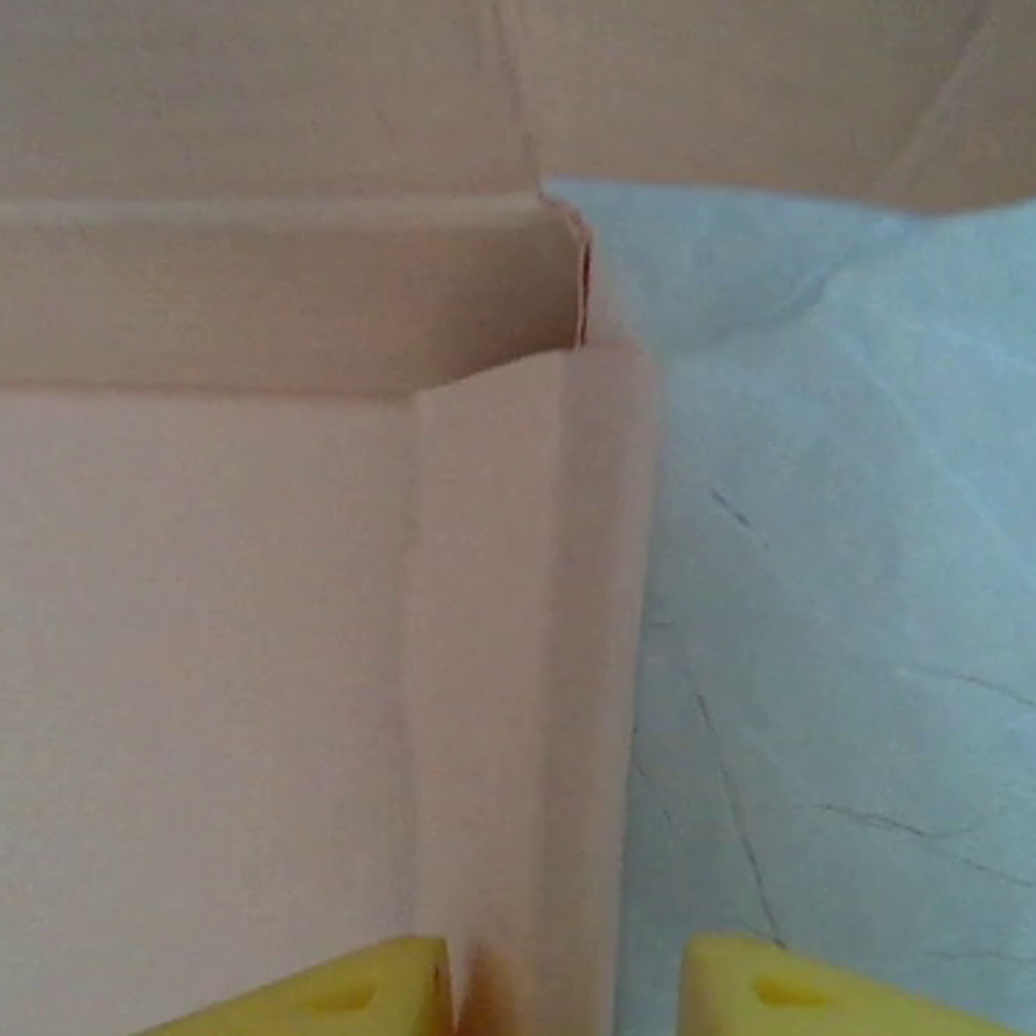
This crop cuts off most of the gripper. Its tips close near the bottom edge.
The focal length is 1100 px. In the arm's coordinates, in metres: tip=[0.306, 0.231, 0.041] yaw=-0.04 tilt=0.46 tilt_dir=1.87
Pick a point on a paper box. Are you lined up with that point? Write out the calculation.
Paper box: at (157, 437)
Spot straight below the gripper: (563, 992)
Gap right in the picture ≈ -0.051 m
Gap up in the picture ≈ 0.051 m
Picture right, in the arm's axes = (cos(yaw), sin(yaw)) = (cos(-0.04), sin(-0.04)) = (0.999, -0.040)
Picture up, in the arm's axes = (-sin(yaw), cos(yaw)) = (0.040, 0.999)
Move = gap right × picture right + gap up × picture up = -0.051 × (0.999, -0.040) + 0.051 × (0.040, 0.999) = (-0.049, 0.053) m
New position = tip + move = (0.306, 0.231) + (-0.049, 0.053) = (0.257, 0.284) m
Length of the move = √((-0.049)² + 0.053²) = 0.072 m
Lined up (within 0.02 m)? 0.072 ≥ 0.02, so no
